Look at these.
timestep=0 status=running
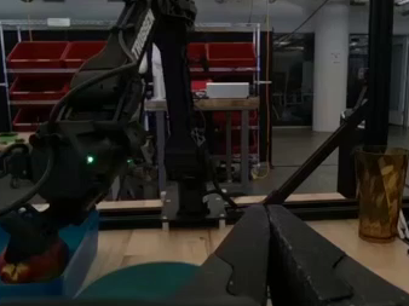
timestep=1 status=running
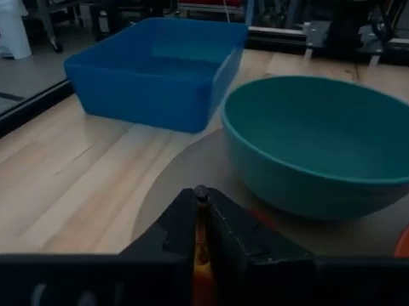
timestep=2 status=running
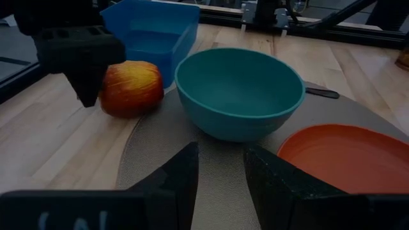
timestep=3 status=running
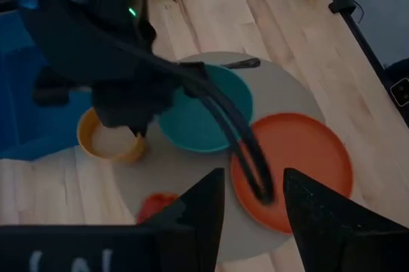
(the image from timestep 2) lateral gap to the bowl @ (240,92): right: 3.9cm
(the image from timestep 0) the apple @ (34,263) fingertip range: 40.8cm
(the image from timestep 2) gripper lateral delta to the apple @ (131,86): left: 9.9cm
